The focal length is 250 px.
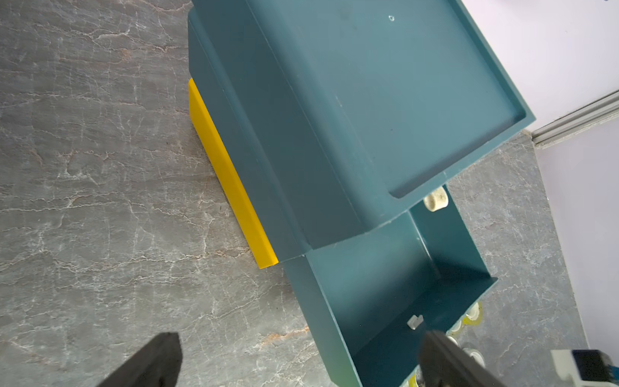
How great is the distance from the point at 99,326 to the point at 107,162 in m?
0.16

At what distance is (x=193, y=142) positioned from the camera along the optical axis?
0.32 meters

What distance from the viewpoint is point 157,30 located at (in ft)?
1.14

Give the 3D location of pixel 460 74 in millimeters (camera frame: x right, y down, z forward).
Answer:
(105, -78, 188)

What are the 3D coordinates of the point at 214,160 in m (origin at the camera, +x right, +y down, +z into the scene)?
(-0.110, -0.035, 0.290)

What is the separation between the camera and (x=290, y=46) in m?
0.13

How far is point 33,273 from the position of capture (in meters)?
0.22

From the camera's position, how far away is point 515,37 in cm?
51.1

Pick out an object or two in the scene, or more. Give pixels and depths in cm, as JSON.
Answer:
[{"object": "yellow block", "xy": [227, 173], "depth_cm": 26.5}]

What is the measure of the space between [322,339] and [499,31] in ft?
1.96

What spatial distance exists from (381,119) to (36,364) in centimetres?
32.9

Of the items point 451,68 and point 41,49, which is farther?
point 41,49

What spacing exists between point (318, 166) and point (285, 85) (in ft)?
0.14

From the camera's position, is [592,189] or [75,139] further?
[592,189]

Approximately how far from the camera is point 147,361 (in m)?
0.08

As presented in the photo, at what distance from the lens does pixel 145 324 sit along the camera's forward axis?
0.24m

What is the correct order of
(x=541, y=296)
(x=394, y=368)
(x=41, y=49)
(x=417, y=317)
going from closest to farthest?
(x=394, y=368), (x=417, y=317), (x=41, y=49), (x=541, y=296)

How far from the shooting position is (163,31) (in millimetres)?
351
